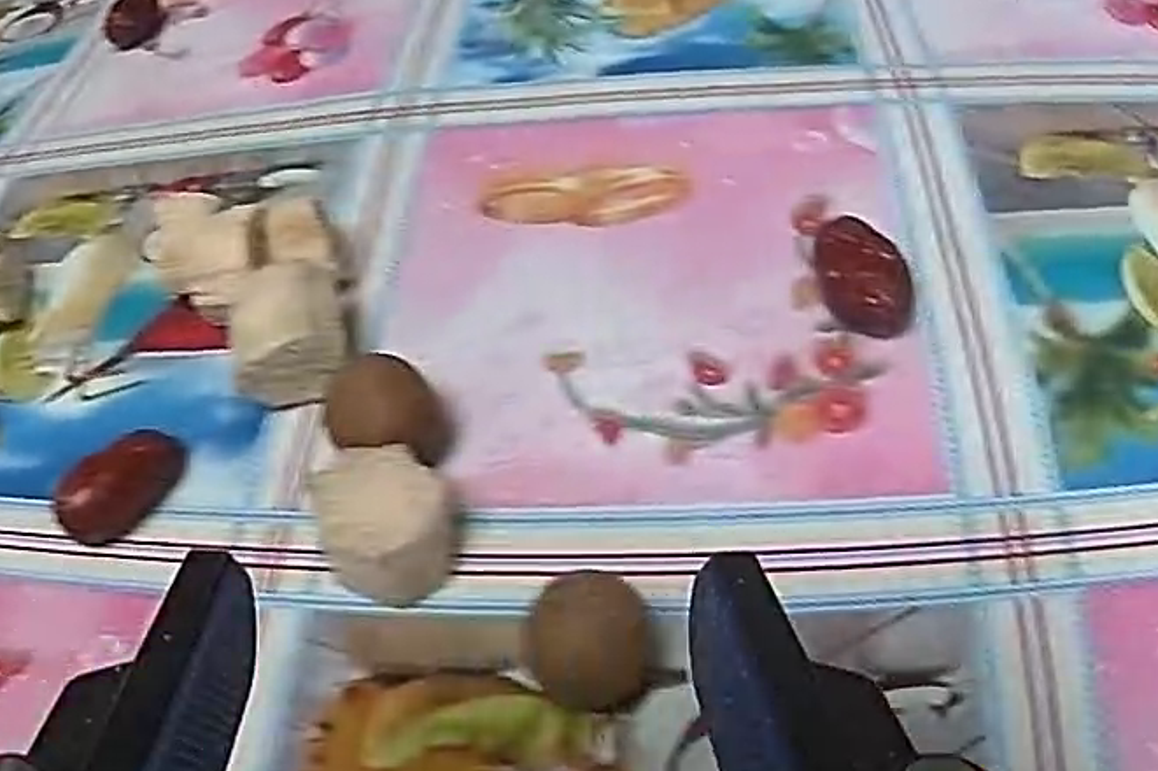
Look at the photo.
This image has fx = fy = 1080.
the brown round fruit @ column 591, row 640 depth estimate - 16.8 cm.
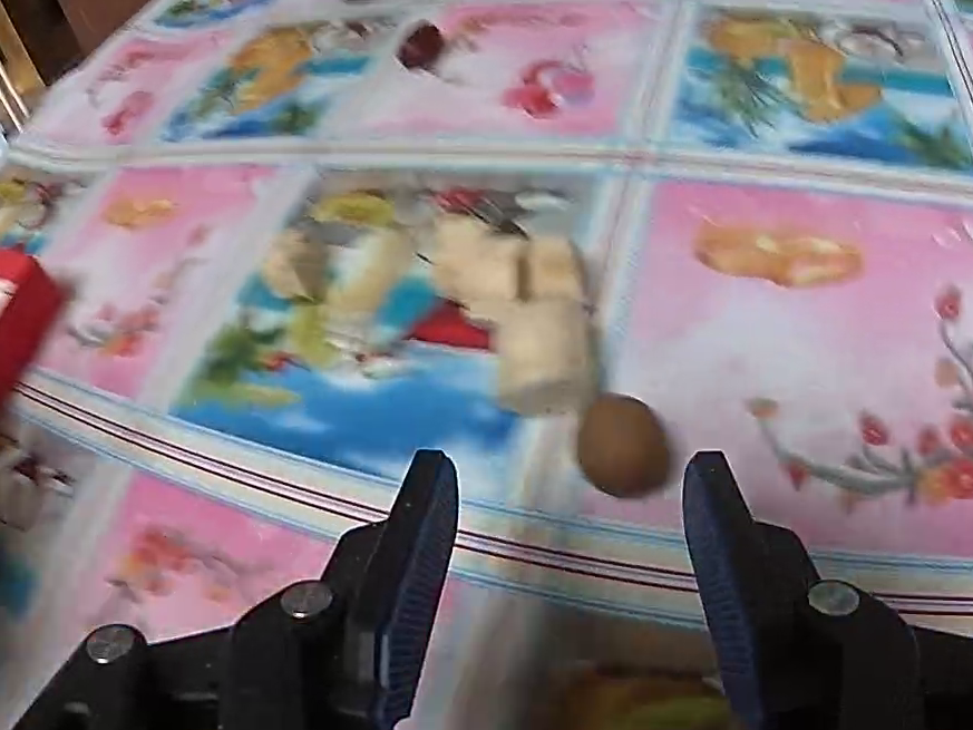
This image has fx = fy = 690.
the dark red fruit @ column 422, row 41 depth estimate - 32.0 cm.
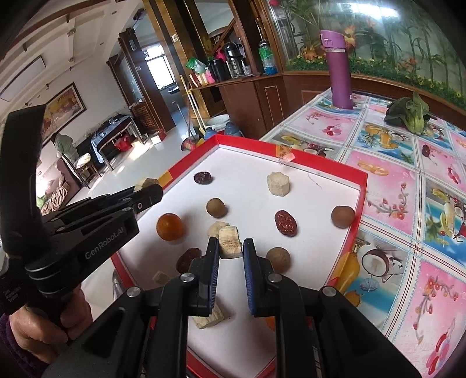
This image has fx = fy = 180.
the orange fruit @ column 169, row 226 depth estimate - 18.8 cm.
